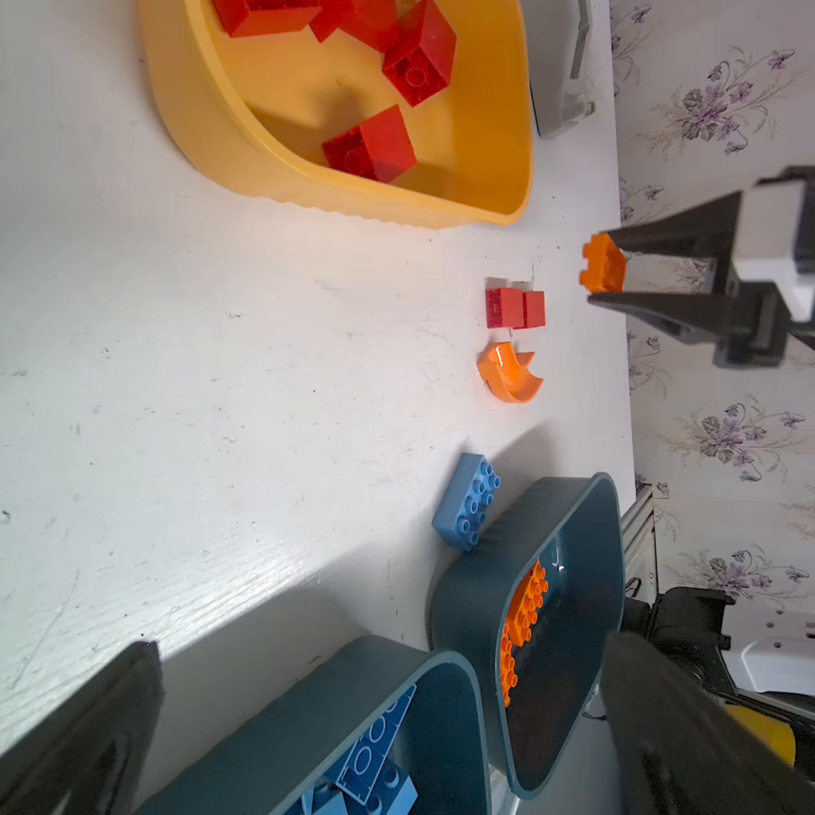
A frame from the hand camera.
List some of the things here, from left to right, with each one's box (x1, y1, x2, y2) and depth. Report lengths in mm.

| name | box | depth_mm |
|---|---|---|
| yellow plastic bin | [139, 0, 533, 228] | 231 |
| dark teal plastic bin | [139, 636, 490, 815] | 194 |
| red toy brick | [323, 105, 417, 183] | 253 |
| blue toy brick | [325, 685, 416, 805] | 258 |
| red toy brick | [382, 0, 457, 107] | 290 |
| blue toy brick | [433, 453, 501, 551] | 338 |
| orange curved toy block | [477, 342, 543, 403] | 398 |
| red toy brick | [486, 288, 525, 328] | 391 |
| red toy brick | [524, 291, 545, 328] | 427 |

